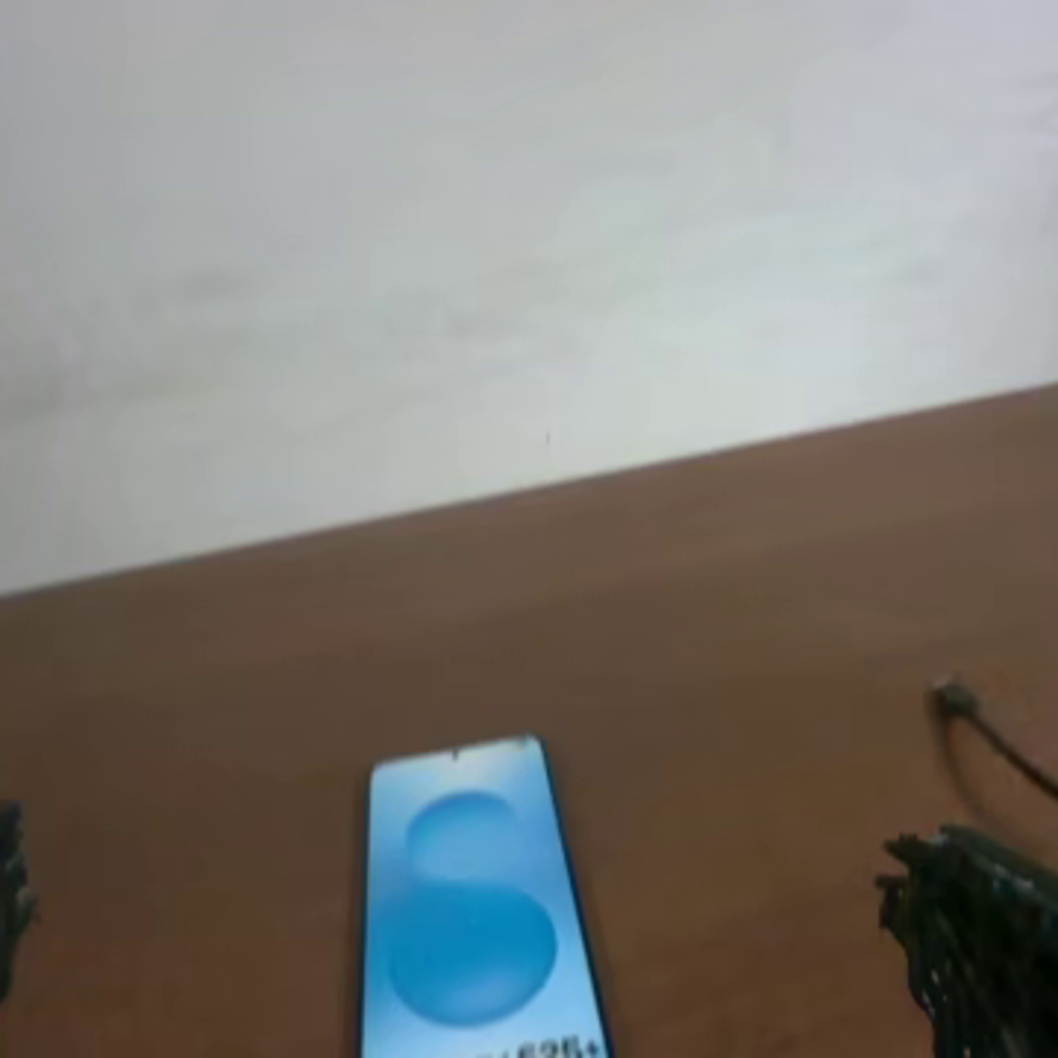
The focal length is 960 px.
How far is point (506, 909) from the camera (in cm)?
32.5
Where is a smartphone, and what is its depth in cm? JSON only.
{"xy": [480, 971], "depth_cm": 30.5}
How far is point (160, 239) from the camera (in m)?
0.555
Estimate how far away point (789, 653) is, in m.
0.440
